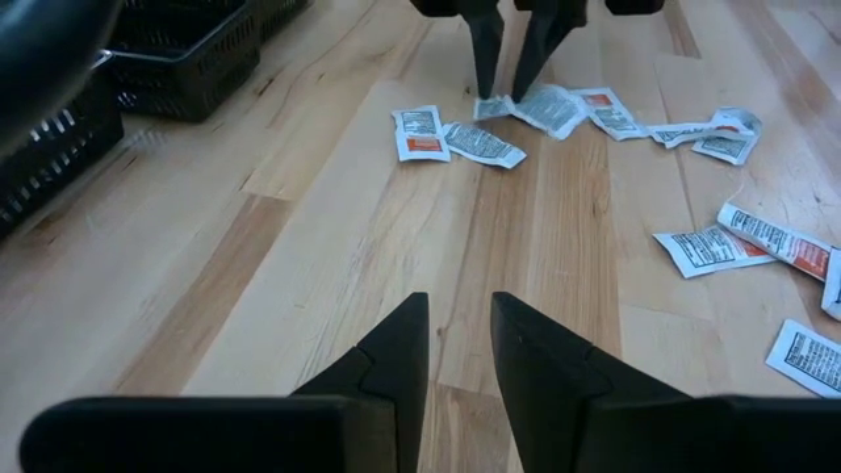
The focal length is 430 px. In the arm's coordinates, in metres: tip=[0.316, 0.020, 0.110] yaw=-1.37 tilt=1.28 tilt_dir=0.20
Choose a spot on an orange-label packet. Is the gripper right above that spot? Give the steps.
Orange-label packet: pixel (418, 130)
Spot straight below the gripper: (447, 462)
Offset right in the image: about -0.013 m
Offset up in the image: about 0.203 m
Image right, in the arm's axes = (cos(yaw), sin(yaw)) = (cos(-1.37), sin(-1.37)) = (0.199, -0.980)
Image up, in the arm's axes = (-sin(yaw), cos(yaw)) = (0.980, 0.199)
Move = offset right * image right + offset up * image up = -0.013 * (0.199, -0.980) + 0.203 * (0.980, 0.199) = (0.196, 0.053) m
New position = tip + move = (0.316, 0.020) + (0.196, 0.053) = (0.512, 0.073) m
Length of the move = sqrt(0.196^2 + 0.053^2) = 0.203 m
Lined up (within 0.02 m)? 0.203 >= 0.02, so no
